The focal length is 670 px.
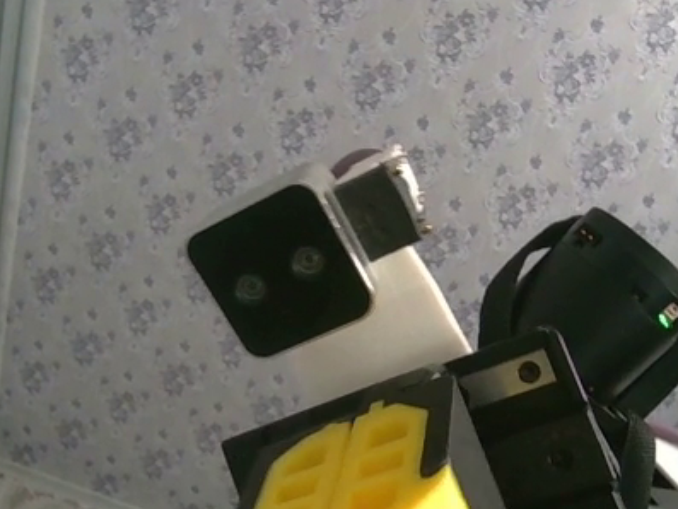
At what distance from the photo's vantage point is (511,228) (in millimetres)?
687

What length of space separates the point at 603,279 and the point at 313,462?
0.13 meters

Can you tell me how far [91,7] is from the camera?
672mm

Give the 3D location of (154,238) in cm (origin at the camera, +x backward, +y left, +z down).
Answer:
(-73.8, 20.3, -1.7)

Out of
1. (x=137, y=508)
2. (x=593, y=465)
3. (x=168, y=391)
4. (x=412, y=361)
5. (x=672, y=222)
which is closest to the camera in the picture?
(x=593, y=465)

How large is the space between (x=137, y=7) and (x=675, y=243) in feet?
1.89

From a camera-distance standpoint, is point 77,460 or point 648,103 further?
point 77,460

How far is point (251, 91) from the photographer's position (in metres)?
0.68

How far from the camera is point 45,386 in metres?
0.82

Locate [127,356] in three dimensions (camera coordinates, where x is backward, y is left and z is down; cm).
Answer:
(-78.9, 25.4, 12.2)

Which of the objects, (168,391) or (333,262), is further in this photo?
(168,391)

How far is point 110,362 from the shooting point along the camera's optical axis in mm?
795

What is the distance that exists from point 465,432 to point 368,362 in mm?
50

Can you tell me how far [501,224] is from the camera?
68.7cm

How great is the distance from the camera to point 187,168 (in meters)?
0.71

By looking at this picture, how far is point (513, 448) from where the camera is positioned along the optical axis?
0.17 metres

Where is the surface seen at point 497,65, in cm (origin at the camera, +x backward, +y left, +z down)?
(-64.3, -14.7, -17.4)

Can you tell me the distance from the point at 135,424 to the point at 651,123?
66.4 centimetres

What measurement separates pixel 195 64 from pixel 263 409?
1.286ft

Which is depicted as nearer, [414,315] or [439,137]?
[414,315]

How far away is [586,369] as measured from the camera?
231mm

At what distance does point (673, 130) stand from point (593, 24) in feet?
0.41

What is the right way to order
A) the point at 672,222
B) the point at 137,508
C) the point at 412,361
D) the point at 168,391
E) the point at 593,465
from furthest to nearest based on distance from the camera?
the point at 137,508, the point at 168,391, the point at 672,222, the point at 412,361, the point at 593,465
